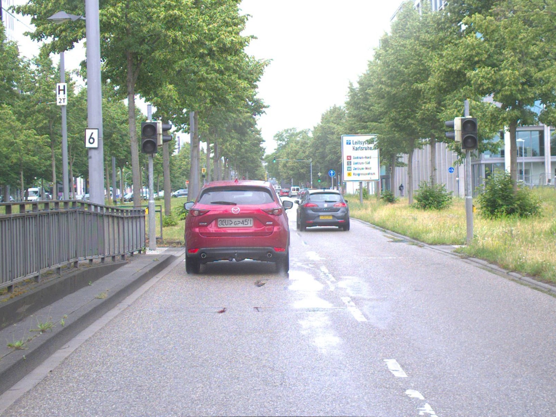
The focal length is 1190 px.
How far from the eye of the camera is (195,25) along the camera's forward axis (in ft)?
97.0

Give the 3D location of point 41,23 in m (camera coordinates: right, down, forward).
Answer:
(-6.37, -4.95, 31.98)

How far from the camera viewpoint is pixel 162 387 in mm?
9135

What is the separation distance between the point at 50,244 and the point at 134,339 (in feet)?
8.87

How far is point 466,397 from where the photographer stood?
883 centimetres

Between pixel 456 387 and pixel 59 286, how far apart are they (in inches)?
240

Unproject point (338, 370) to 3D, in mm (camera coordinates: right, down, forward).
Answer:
(507, 1339, 9877)

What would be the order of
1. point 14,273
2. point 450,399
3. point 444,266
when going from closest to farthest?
1. point 450,399
2. point 14,273
3. point 444,266

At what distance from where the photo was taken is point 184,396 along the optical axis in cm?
879

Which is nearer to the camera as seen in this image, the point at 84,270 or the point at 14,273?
the point at 14,273

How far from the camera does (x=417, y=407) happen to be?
330 inches

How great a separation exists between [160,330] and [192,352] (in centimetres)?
194

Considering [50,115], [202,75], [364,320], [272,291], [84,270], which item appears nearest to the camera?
[364,320]

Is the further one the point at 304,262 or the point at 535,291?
the point at 304,262

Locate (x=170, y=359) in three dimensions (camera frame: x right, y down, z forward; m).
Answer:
(-0.95, 1.33, 10.52)

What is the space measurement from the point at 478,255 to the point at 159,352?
14237 millimetres

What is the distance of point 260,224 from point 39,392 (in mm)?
11022

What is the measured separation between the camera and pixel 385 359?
1062 cm

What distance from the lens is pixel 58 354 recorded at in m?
10.6

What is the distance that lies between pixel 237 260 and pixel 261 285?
1.71m

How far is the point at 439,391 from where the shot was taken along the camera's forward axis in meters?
8.99

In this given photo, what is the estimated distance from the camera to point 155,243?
2625 cm

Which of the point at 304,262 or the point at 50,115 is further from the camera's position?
the point at 50,115
